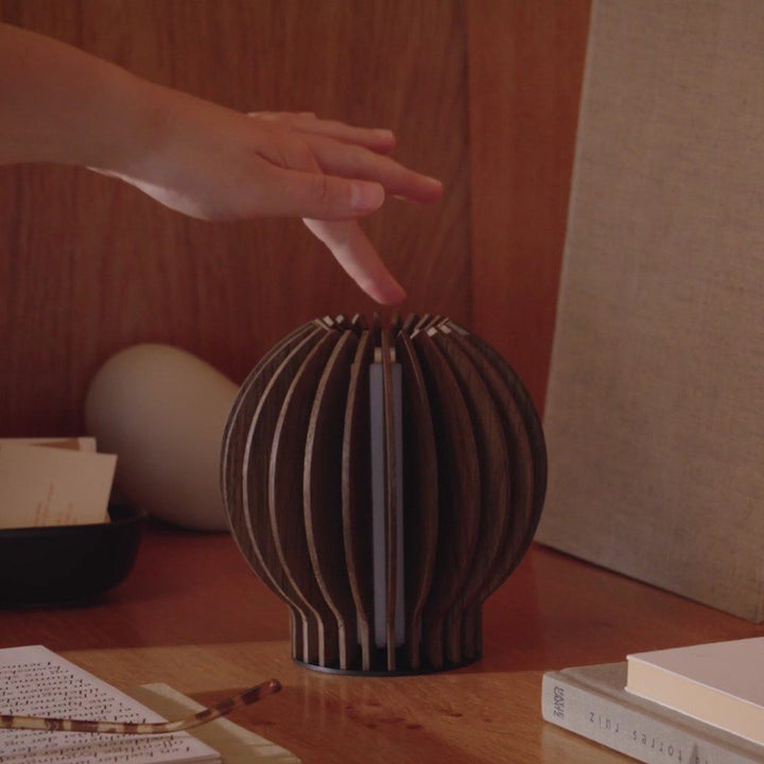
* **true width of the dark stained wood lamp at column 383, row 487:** 7.0 inches.
